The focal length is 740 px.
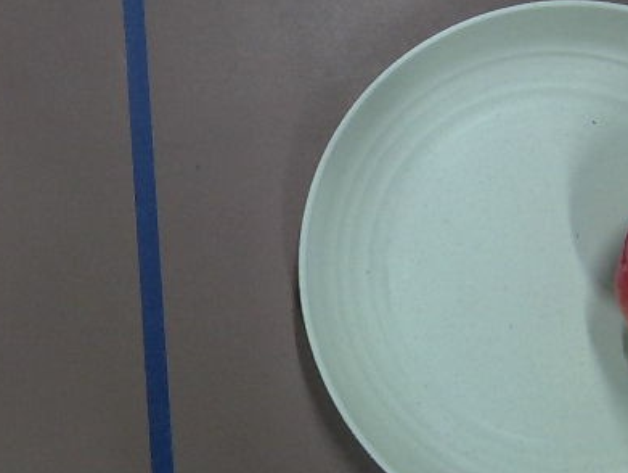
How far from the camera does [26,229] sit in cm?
33.8

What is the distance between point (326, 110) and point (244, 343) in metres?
0.114

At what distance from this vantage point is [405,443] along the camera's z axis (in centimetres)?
32.8

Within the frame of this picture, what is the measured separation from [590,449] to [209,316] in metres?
0.175

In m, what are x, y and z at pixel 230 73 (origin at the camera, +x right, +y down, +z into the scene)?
(-0.039, -0.077, 0.343)

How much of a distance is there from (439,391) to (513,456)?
0.040 metres

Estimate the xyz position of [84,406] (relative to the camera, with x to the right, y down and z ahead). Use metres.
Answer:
(-0.105, 0.077, 0.336)

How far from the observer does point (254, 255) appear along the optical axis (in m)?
0.340

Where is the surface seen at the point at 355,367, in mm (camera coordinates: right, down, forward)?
(18, 57, 331)

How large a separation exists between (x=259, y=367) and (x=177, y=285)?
0.173 ft

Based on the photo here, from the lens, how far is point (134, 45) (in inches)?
13.64

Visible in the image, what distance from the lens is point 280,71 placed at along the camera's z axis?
0.344 metres

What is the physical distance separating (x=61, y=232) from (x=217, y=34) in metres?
0.118

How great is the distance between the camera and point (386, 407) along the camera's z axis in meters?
0.331

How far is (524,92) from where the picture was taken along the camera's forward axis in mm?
339

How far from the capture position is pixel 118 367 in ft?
1.104

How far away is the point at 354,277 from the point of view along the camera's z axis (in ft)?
1.097

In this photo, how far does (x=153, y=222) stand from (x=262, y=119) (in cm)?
7.0
